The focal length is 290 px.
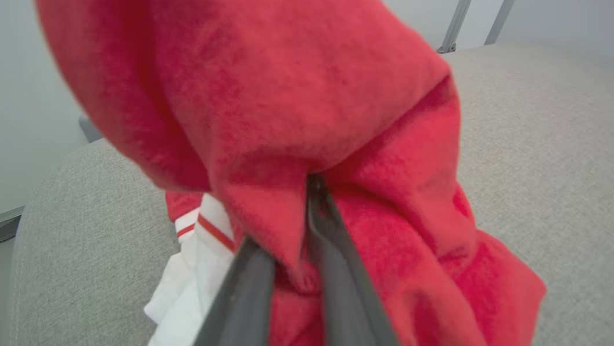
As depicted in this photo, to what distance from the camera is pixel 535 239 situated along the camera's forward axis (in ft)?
0.725

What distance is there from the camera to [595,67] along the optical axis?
21.31 inches

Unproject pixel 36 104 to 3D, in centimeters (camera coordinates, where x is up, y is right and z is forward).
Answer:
(11.7, -46.7, 45.8)

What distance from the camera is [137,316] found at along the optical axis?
0.542ft

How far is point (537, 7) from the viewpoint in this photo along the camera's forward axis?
812mm

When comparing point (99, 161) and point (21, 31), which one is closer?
point (99, 161)

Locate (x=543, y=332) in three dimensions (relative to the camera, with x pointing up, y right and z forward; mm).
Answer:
(-98, 146, 171)

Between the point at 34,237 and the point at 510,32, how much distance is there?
1.233 metres

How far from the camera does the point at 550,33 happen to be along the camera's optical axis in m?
0.798

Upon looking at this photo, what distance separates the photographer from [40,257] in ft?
0.658

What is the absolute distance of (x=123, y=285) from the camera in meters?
0.179

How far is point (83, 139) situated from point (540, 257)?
0.713 meters

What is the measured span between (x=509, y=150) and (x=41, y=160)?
2.486ft

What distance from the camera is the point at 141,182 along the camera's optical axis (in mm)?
244

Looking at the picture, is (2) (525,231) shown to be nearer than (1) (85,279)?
No

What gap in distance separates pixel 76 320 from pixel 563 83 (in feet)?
2.213
